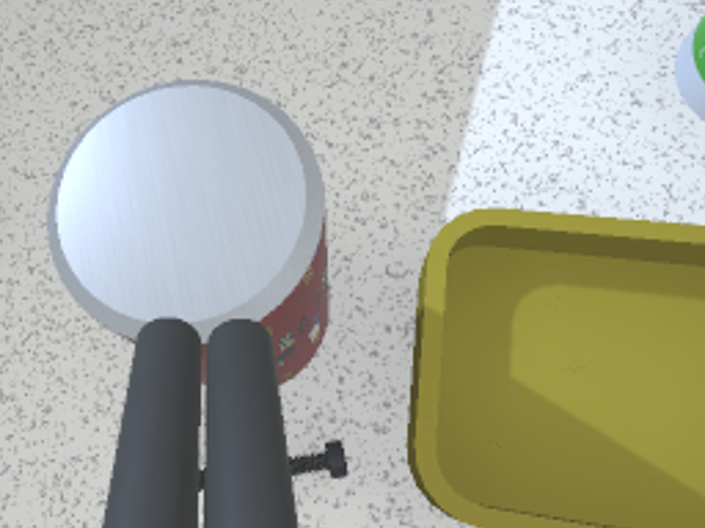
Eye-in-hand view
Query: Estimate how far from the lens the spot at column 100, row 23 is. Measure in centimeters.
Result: 30.3
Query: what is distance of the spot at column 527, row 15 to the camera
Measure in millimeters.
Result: 307
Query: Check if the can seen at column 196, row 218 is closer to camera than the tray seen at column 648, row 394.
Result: Yes
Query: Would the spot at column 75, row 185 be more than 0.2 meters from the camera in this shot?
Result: No
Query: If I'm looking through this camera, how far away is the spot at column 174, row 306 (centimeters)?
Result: 14.5
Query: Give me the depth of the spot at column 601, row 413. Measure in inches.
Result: 10.3
